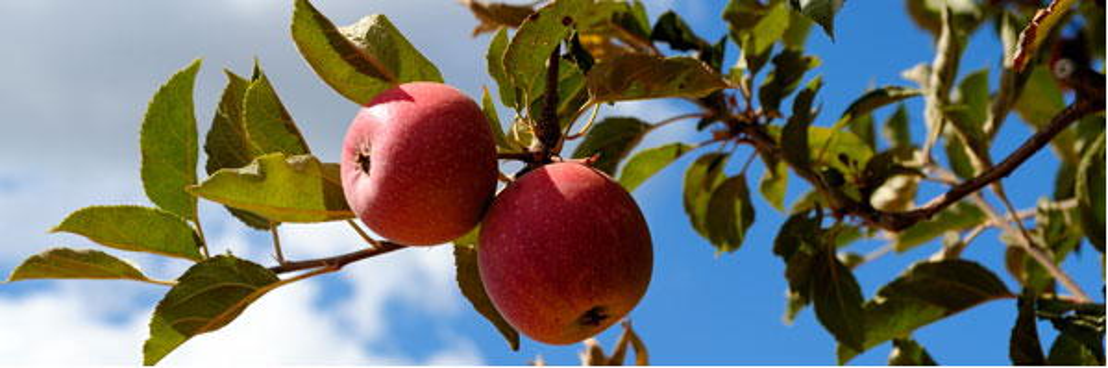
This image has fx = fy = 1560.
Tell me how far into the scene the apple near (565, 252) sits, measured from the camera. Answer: 576 millimeters
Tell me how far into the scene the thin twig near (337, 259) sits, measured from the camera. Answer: 669 millimeters
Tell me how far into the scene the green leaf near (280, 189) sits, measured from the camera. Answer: 611 millimeters
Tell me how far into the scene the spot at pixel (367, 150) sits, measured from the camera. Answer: 596 millimeters
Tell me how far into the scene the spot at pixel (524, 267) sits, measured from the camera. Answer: 581 millimeters
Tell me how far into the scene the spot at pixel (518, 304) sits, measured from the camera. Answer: 591 millimeters
